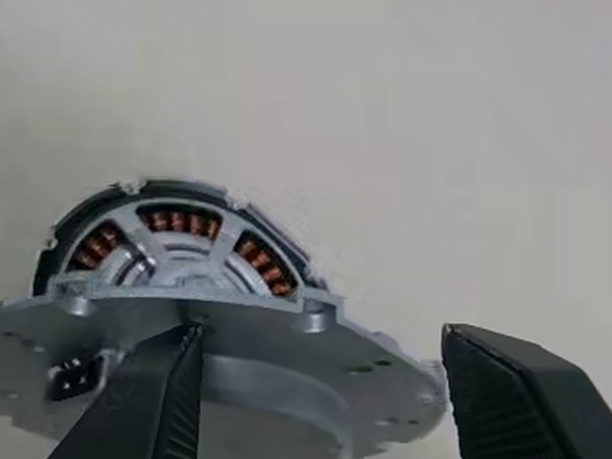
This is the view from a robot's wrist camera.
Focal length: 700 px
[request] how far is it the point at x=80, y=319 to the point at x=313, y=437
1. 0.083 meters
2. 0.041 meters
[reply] 2.
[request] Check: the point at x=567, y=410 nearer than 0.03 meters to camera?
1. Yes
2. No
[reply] 2.
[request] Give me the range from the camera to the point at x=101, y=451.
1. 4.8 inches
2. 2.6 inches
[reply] 2.
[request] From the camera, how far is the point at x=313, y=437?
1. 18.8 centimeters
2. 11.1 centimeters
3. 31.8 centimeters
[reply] 2.
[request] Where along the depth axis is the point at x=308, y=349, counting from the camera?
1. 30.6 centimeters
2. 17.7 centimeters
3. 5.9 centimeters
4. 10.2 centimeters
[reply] 4.
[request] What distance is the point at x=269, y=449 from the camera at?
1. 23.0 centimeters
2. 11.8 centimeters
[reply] 2.
